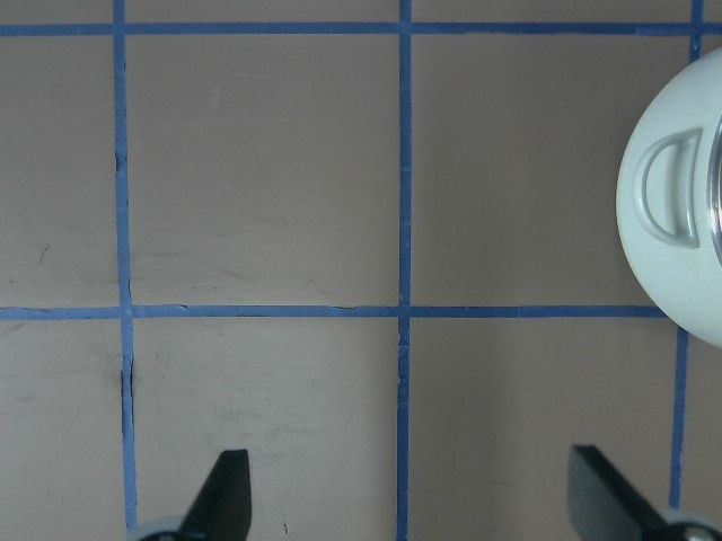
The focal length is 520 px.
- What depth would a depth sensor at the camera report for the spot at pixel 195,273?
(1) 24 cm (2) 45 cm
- 2
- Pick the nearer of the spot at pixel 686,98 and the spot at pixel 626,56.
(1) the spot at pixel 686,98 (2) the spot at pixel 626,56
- 1
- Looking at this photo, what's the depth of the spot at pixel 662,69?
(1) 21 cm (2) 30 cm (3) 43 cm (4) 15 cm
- 3
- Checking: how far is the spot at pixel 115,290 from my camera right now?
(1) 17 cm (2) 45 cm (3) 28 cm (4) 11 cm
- 2
